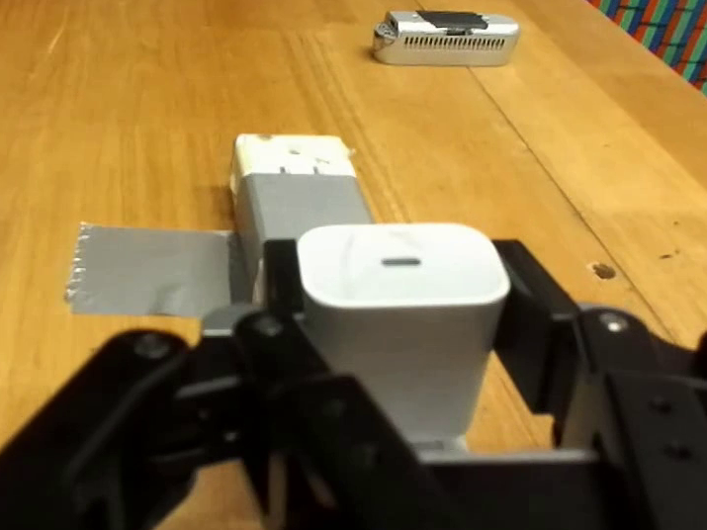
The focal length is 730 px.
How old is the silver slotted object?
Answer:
I can't tell its age from the photo.
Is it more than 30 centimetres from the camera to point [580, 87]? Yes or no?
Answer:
Yes
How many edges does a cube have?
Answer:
Twelve edges
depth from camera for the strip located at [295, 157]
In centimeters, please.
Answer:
Around 27.3 centimetres
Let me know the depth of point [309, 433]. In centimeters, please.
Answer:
Around 9.2 centimetres
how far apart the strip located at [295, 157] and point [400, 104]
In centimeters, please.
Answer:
Around 13.1 centimetres
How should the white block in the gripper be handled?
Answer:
Hold it firmly by its flat sides, without squeezing too hard, so it doesn't slip.
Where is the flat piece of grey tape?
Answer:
It is on the wooden table, to the left of the tape-wrapped block.
